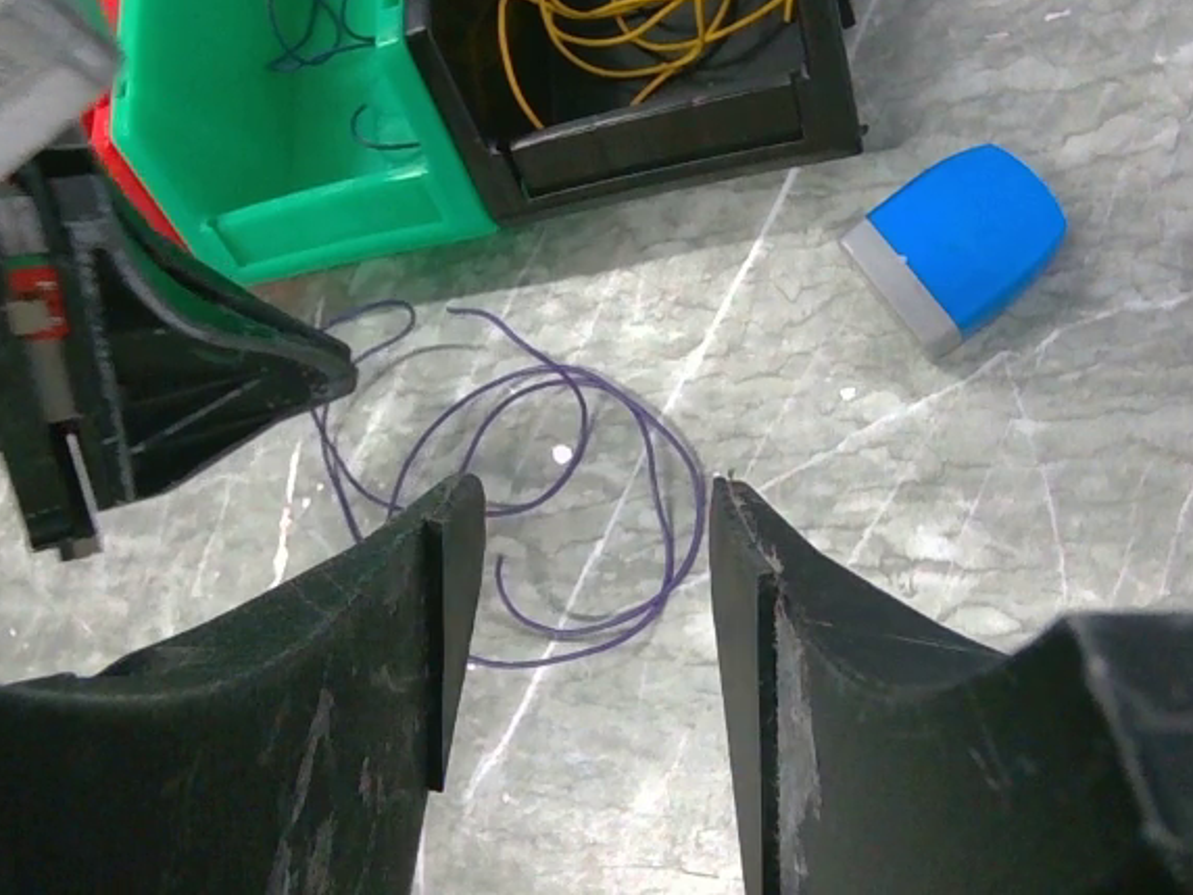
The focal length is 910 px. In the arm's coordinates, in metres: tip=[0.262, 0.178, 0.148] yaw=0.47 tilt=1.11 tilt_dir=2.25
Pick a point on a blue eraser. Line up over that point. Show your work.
Blue eraser: pixel (954, 247)
Going straight down, the gripper lands at: (794, 537)
Offset right in the picture ≈ 0.054 m
Offset up in the picture ≈ 0.077 m
Picture right, in the arm's axes = (cos(yaw), sin(yaw)) = (cos(0.47), sin(0.47)) = (0.892, 0.453)
Picture up, in the arm's axes = (-sin(yaw), cos(yaw)) = (-0.453, 0.892)
Move = offset right × picture right + offset up × picture up = 0.054 × (0.892, 0.453) + 0.077 × (-0.453, 0.892) = (0.013, 0.093) m
New position = tip + move = (0.262, 0.178) + (0.013, 0.093) = (0.275, 0.271) m
Distance to move = √(0.013² + 0.093²) = 0.094 m
Lined up already (within 0.02 m)? 0.094 ≥ 0.02, so no
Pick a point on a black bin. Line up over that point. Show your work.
Black bin: pixel (758, 111)
Going straight down, the gripper lands at: (794, 537)
Offset right in the picture ≈ 0.005 m, ignoring height (the point only appears left of the landing spot because of the viewpoint)
Offset up in the picture ≈ 0.118 m
Picture right, in the arm's axes = (cos(yaw), sin(yaw)) = (cos(0.47), sin(0.47)) = (0.892, 0.453)
Picture up, in the arm's axes = (-sin(yaw), cos(yaw)) = (-0.453, 0.892)
Move = offset right × picture right + offset up × picture up = 0.005 × (0.892, 0.453) + 0.118 × (-0.453, 0.892) = (-0.049, 0.108) m
New position = tip + move = (0.262, 0.178) + (-0.049, 0.108) = (0.213, 0.286) m
Distance to move = √((-0.049)² + 0.108²) = 0.119 m
Lined up already (within 0.02 m)? 0.119 ≥ 0.02, so no
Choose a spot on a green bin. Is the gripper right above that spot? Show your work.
Green bin: pixel (290, 201)
Going straight down, the gripper lands at: (794, 537)
Offset right in the picture ≈ -0.161 m
Offset up in the picture ≈ 0.116 m
Picture right, in the arm's axes = (cos(yaw), sin(yaw)) = (cos(0.47), sin(0.47)) = (0.892, 0.453)
Picture up, in the arm's axes = (-sin(yaw), cos(yaw)) = (-0.453, 0.892)
Move = offset right × picture right + offset up × picture up = -0.161 × (0.892, 0.453) + 0.116 × (-0.453, 0.892) = (-0.196, 0.031) m
New position = tip + move = (0.262, 0.178) + (-0.196, 0.031) = (0.066, 0.209) m
Distance to move = √((-0.196)² + 0.031²) = 0.198 m
Lined up (within 0.02 m)? 0.198 ≥ 0.02, so no
